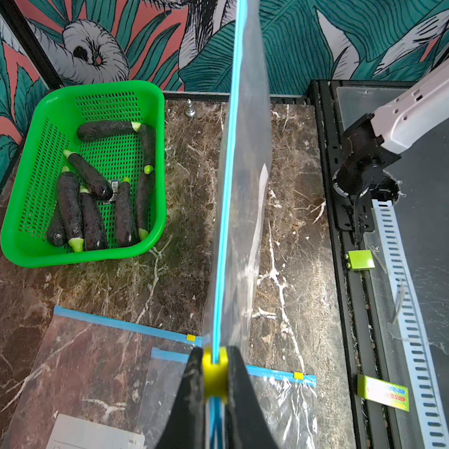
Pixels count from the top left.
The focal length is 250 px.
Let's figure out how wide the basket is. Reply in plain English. Somewhere near 27.0 cm.
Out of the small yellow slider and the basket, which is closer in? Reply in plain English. That's the small yellow slider.
